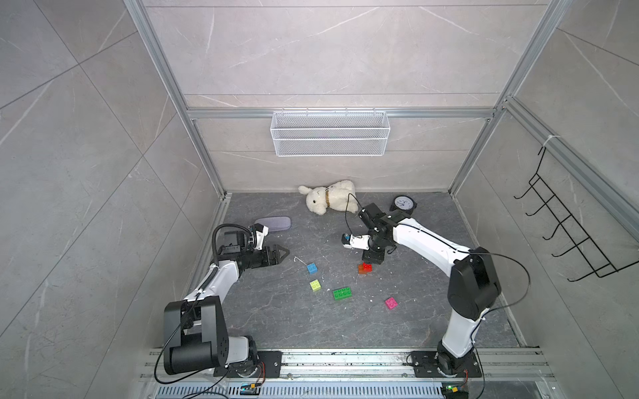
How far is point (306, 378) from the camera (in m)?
0.737
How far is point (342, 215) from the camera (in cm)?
114.5
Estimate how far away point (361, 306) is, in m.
0.870
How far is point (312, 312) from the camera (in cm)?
85.4
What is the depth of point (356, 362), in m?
0.768
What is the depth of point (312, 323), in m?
0.832
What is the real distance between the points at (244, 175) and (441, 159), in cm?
93.9
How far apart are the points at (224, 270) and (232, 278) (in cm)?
3.8
